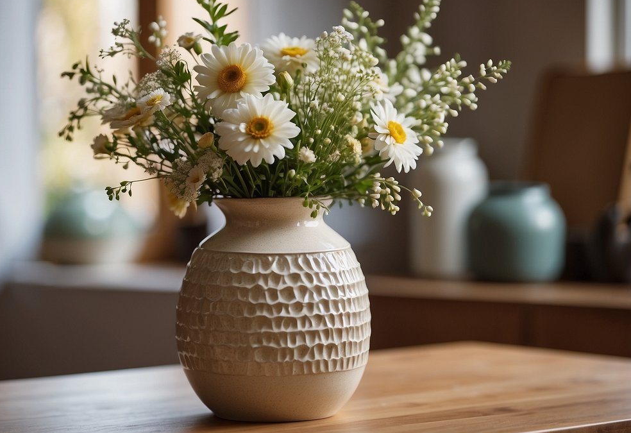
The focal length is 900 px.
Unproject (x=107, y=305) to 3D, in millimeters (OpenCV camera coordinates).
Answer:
(-649, 278, 2802)

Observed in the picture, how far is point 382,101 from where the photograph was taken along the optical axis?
1.17 meters

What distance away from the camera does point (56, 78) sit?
133 inches

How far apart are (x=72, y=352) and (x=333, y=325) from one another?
2147 mm

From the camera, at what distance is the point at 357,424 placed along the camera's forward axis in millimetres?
1004

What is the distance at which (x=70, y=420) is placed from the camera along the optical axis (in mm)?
1033

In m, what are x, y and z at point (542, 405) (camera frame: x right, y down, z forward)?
(0.28, 0.23, 1.11)

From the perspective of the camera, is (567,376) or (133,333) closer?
(567,376)

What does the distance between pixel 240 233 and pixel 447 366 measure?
519 mm

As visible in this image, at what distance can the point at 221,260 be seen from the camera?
1010 mm

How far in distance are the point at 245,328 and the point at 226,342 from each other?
3 centimetres

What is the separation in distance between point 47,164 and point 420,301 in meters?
1.75

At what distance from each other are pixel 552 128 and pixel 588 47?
0.27 meters

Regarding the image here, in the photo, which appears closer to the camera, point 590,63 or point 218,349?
point 218,349

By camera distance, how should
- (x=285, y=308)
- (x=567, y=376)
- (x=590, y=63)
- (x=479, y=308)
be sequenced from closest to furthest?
(x=285, y=308), (x=567, y=376), (x=479, y=308), (x=590, y=63)

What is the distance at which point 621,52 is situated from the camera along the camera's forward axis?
2.67 m

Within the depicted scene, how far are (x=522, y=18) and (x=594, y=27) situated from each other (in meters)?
0.25

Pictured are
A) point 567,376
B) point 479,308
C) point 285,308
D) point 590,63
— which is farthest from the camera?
point 590,63

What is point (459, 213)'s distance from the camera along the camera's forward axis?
256cm

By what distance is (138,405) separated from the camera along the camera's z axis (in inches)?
44.2

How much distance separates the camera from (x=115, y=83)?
1030mm

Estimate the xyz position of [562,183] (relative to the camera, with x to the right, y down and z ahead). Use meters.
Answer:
(0.70, -0.10, 2.60)
